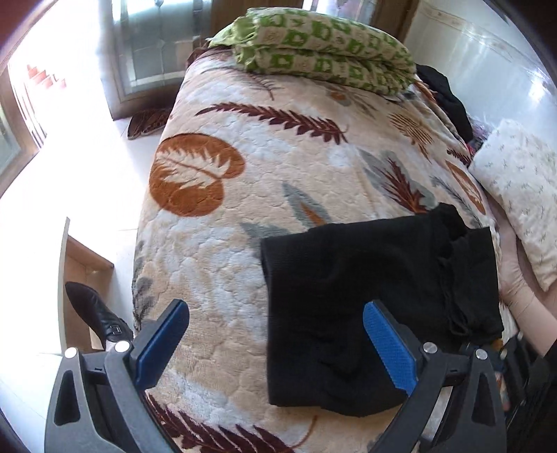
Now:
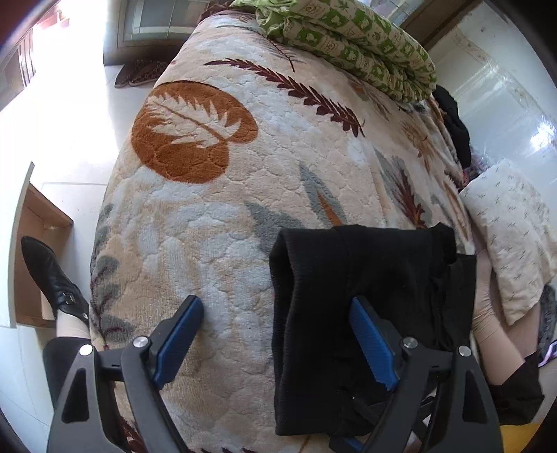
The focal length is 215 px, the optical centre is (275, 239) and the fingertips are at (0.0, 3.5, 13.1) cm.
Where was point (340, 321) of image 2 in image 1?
[318, 304]
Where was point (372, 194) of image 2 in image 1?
[358, 193]
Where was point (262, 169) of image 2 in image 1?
[251, 195]
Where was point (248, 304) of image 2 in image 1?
[248, 299]
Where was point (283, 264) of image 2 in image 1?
[265, 265]
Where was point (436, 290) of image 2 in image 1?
[443, 270]
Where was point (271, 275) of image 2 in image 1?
[264, 275]
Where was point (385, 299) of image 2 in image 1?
[377, 285]
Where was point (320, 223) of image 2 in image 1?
[306, 228]
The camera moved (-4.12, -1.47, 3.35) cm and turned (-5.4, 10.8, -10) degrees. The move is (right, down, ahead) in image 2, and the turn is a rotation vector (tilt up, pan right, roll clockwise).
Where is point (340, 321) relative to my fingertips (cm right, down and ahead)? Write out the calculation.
Match in image 1: (318, 304)
Lens distortion: small
With the camera's turn undone = (318, 304) rotated by (5.4, -10.8, 10) degrees = (267, 284)
Parallax in x = 267 - 340 = -73 px
Pixels from centre = 267 - 275 = -8 px
Depth = (focal length * move right - pixels from centre * move ahead) / parallax = (215 * (-4.12) - (-8) * 3.35) / (-73) = (-885.8 - (-26.8)) / (-73) = -859 / (-73) = 11.8 cm
Right of the camera: about 3.9 cm
Down from the camera: about 4.9 cm
From the fingertips = (right, down, depth) - fingertips = (3.9, 4.9, 11.8) - (0.0, 3.5, 13.1) = (3.9, 1.4, -1.3) cm
Is that point where the fingertips would close? maybe
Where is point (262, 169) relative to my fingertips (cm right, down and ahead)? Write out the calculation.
Match in image 1: (251, 195)
Lens distortion: small
With the camera's turn undone = (251, 195) rotated by (5.4, -10.8, 10) degrees = (218, 164)
Parallax in x = 218 - 262 = -44 px
Pixels from centre = 218 - 275 = -57 px
Depth = (focal length * move right - pixels from centre * move ahead) / parallax = (215 * (-4.12) - (-57) * 3.35) / (-44) = (-885.8 - (-190.95)) / (-44) = -694.85 / (-44) = 15.8 cm
Right of the camera: about -1.0 cm
Down from the camera: about -5.3 cm
From the fingertips = (right, down, depth) - fingertips = (-1.0, -5.3, 15.8) - (0.0, 3.5, 13.1) = (-1.0, -8.8, 2.7) cm
Is that point where the fingertips would close? no
